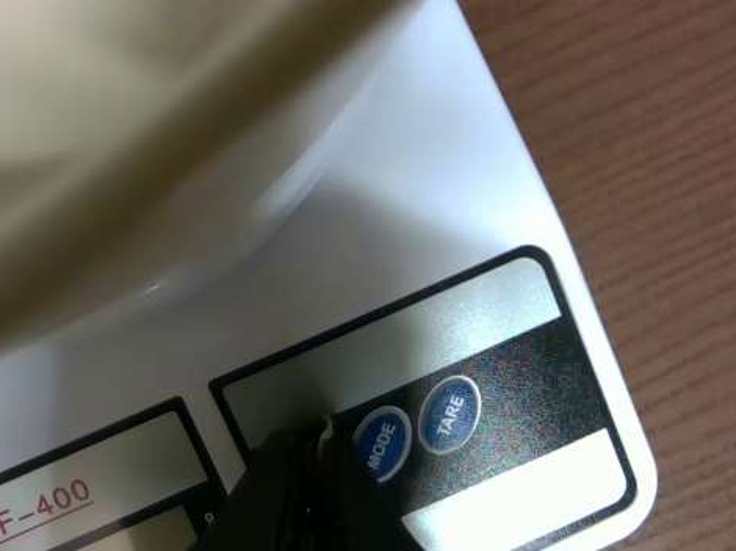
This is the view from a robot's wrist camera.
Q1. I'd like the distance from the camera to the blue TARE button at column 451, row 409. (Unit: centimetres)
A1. 9.7 cm

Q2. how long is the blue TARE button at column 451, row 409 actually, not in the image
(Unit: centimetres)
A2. 1.6 cm

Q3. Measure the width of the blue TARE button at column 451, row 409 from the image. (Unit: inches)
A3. 0.4 in

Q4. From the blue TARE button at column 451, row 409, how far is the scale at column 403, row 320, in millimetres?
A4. 20 mm

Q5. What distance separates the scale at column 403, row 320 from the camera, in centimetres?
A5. 9.6 cm

